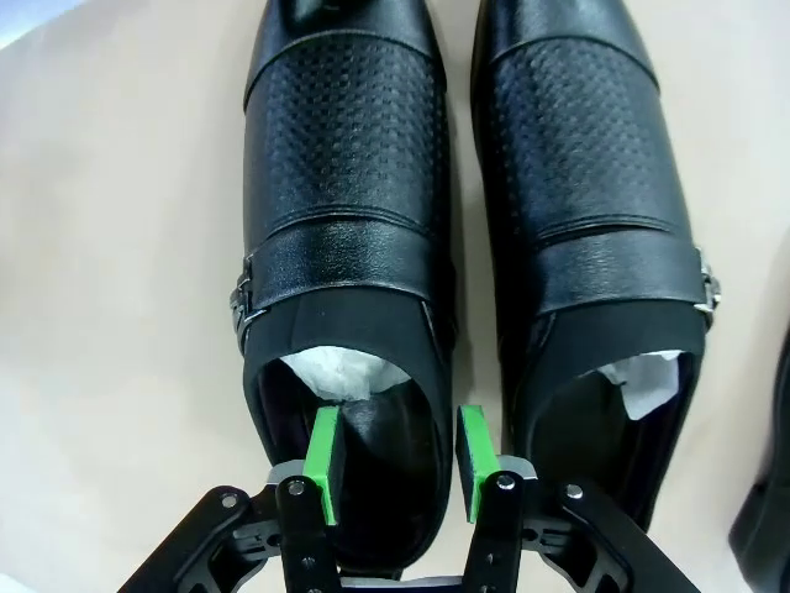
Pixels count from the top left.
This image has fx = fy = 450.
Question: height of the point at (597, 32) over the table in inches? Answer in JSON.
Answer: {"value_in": 1.7}

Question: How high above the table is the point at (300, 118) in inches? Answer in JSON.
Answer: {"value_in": 2.1}

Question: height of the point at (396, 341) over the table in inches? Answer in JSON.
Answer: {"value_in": 3.8}

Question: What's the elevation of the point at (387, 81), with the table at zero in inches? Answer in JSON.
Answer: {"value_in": 1.8}

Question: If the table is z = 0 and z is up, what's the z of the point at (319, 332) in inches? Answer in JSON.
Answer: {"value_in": 3.9}

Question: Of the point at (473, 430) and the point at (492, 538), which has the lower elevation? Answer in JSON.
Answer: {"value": "point at (473, 430)"}

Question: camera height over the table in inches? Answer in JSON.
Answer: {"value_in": 8.0}

